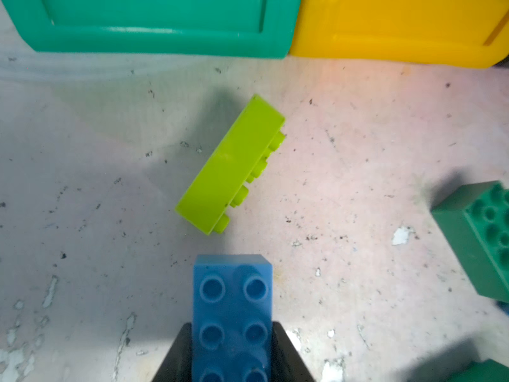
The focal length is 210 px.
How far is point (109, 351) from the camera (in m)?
0.119
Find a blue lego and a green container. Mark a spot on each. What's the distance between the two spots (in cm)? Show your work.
Blue lego: pixel (233, 280), depth ≈ 7.9 cm
Green container: pixel (247, 28), depth ≈ 9.8 cm
Offset in the image plane ≈ 10.2 cm
Depth offset = 9.8 - 7.9 = 1.9 cm
Distance = sqrt(offset in the image plane^2 + depth offset^2) = sqrt(10.2^2 + 1.9^2) = 10.4 cm
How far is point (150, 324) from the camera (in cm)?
12.2
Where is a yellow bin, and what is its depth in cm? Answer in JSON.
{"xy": [466, 33], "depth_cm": 10.7}
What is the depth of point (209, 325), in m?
0.076
